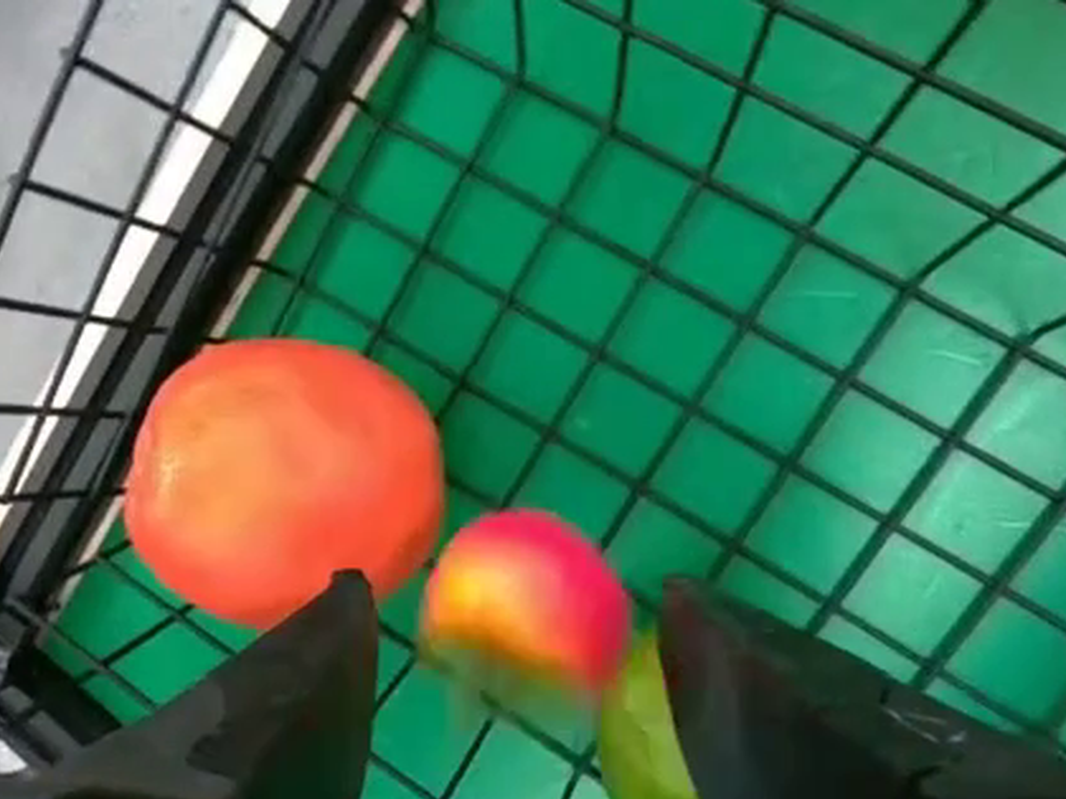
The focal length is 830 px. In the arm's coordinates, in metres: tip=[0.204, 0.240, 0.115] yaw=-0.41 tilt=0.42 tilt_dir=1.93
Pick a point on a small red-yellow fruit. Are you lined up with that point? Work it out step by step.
Small red-yellow fruit: at (521, 604)
Spot straight below the gripper: (528, 601)
Error right in the picture: about -0.001 m
Error up in the picture: about -0.001 m
Picture right, in the arm's axes = (cos(yaw), sin(yaw)) = (cos(-0.41), sin(-0.41)) = (0.917, -0.399)
Picture up, in the arm's axes = (-sin(yaw), cos(yaw)) = (0.399, 0.917)
Move = error right * picture right + error up * picture up = -0.001 * (0.917, -0.399) + (-0.001) * (0.399, 0.917) = (-0.001, -0.001) m
Target = tip + move = (0.204, 0.240) + (-0.001, -0.001) = (0.203, 0.239) m
Length of the move = sqrt((-0.001)^2 + (-0.001)^2) = 0.001 m
Lined up (within 0.02 m)? 0.001 < 0.02, so yes
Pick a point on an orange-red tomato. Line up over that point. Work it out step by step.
Orange-red tomato: at (290, 478)
Spot straight below the gripper: (528, 601)
Error right in the picture: about -0.059 m
Error up in the picture: about 0.013 m
Picture right, in the arm's axes = (cos(yaw), sin(yaw)) = (cos(-0.41), sin(-0.41)) = (0.917, -0.399)
Picture up, in the arm's axes = (-sin(yaw), cos(yaw)) = (0.399, 0.917)
Move = error right * picture right + error up * picture up = -0.059 * (0.917, -0.399) + 0.013 * (0.399, 0.917) = (-0.049, 0.035) m
Target = tip + move = (0.204, 0.240) + (-0.049, 0.035) = (0.155, 0.275) m
Length of the move = sqrt((-0.049)^2 + 0.035^2) = 0.060 m
Already lined up (within 0.02 m)? 0.060 >= 0.02, so no
